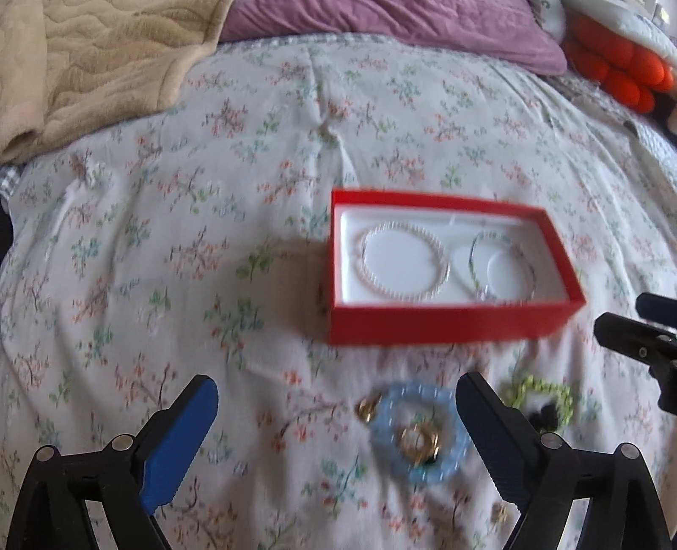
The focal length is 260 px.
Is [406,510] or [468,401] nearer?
[468,401]

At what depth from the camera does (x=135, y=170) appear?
30.9 centimetres

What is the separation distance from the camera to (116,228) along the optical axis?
26.8cm

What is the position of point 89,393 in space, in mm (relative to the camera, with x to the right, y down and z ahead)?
(-201, 88, 178)

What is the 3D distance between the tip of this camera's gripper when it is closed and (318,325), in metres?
0.087

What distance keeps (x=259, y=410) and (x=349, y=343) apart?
7.4cm

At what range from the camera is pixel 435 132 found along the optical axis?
334 mm

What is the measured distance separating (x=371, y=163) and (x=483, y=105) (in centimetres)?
22.7

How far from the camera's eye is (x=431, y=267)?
20.4cm

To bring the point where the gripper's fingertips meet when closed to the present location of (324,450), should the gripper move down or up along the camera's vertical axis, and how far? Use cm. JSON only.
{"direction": "down", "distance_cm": 6.7}

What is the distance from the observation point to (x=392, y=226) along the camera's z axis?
217 mm

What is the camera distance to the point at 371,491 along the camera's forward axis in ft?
0.526

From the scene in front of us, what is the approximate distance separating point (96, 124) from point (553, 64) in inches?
37.60

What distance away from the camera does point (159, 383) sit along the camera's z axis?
18.5 centimetres

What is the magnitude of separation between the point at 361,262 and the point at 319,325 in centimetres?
5.4

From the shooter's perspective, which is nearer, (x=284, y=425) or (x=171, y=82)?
(x=284, y=425)

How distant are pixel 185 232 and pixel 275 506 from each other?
0.229 m

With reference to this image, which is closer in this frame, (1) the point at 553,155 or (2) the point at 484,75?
(1) the point at 553,155

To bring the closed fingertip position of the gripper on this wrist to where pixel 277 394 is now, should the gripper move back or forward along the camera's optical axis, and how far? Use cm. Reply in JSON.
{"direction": "forward", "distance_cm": 5.5}

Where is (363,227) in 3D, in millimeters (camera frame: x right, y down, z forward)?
(17, -40, 214)

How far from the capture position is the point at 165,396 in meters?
0.181

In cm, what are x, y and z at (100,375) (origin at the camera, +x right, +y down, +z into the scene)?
(-19.2, 7.3, 18.5)

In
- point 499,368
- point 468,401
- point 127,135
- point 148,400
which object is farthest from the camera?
point 127,135

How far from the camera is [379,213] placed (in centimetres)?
21.9

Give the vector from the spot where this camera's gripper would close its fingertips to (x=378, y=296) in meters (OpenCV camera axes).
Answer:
(0.025, -0.028, 0.059)

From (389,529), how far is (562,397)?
16.6 cm

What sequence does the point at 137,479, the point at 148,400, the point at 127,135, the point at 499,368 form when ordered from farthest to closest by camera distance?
the point at 127,135, the point at 499,368, the point at 148,400, the point at 137,479
